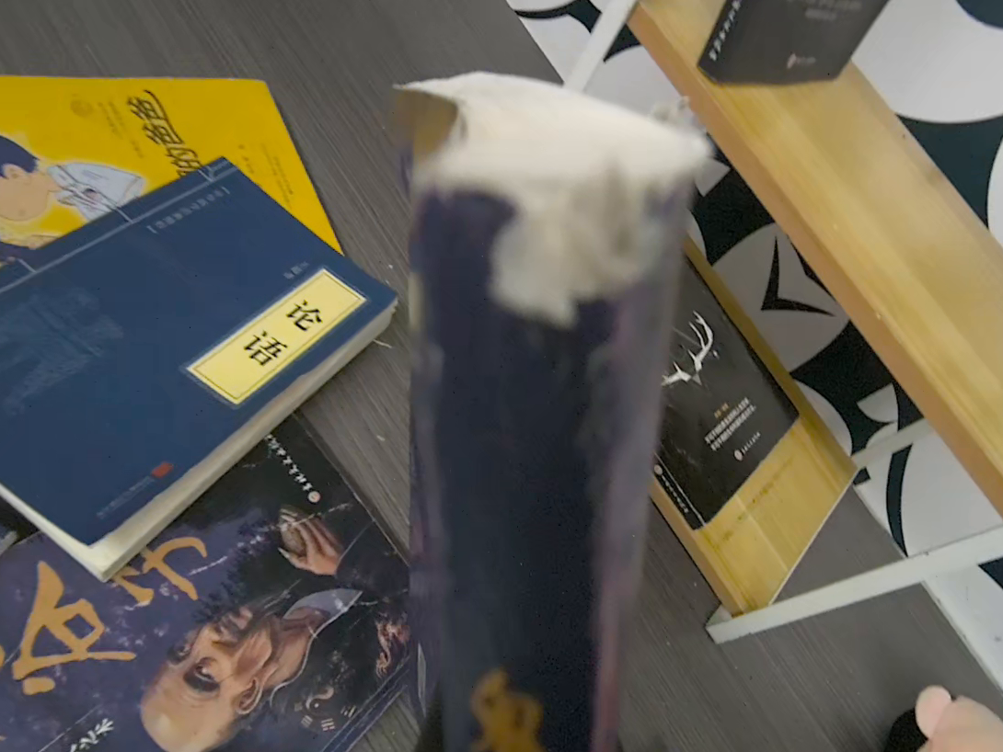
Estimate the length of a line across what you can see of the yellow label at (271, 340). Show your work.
Actual span ≈ 8.8 cm
Edge pixels: (210, 387), (346, 284)
Span in pixels = √((346 - 210)² + (387 - 284)²) = 171 px
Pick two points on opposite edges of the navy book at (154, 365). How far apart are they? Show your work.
Actual span ≈ 13.5 cm
Edge pixels: (45, 244), (237, 457)
Span in pixels = √((237 - 45)² + (457 - 244)²) = 287 px
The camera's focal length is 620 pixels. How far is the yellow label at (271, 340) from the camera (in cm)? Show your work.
Distance = focal length · actual span / span in pixels = 620 · 8.8 / 171 = 31.9 cm
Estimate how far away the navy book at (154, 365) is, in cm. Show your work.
Distance = focal length · actual span / span in pixels = 620 · 13.5 / 287 = 29.2 cm
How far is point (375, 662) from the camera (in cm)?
29.0
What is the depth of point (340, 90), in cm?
46.1
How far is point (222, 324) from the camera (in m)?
0.306
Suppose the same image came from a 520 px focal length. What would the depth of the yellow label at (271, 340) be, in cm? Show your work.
Distance = focal length · actual span / span in pixels = 520 · 8.8 / 171 = 26.8 cm
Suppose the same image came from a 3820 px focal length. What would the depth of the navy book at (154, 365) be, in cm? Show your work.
Distance = focal length · actual span / span in pixels = 3820 · 13.5 / 287 = 179.7 cm
